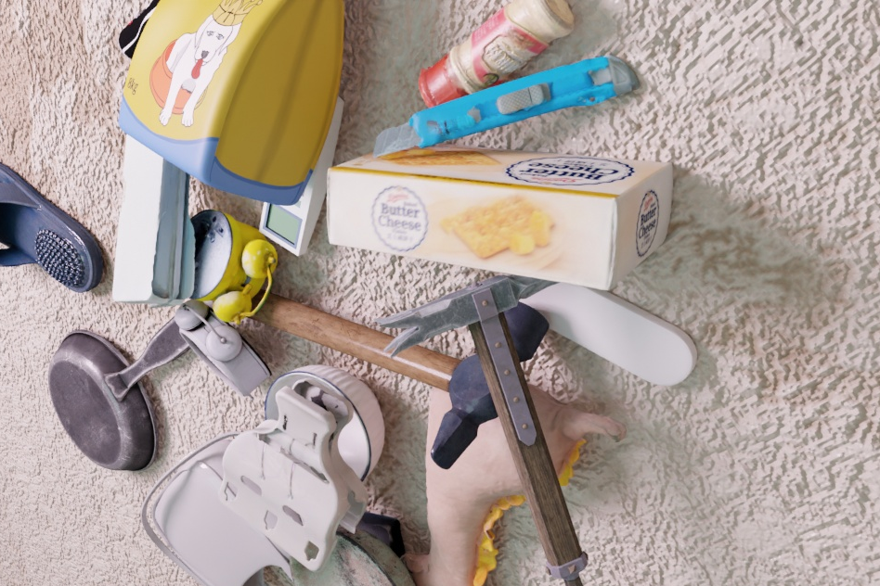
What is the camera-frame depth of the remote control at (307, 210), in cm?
71.0
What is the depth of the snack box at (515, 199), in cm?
57.3
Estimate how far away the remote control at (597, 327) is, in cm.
60.6
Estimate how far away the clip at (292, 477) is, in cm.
73.3
